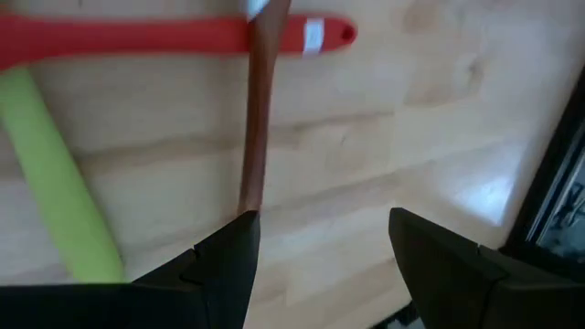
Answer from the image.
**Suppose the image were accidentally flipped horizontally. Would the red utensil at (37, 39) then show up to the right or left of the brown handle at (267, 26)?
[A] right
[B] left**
A

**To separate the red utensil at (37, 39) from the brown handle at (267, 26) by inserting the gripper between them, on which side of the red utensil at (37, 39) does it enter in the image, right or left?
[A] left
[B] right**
B

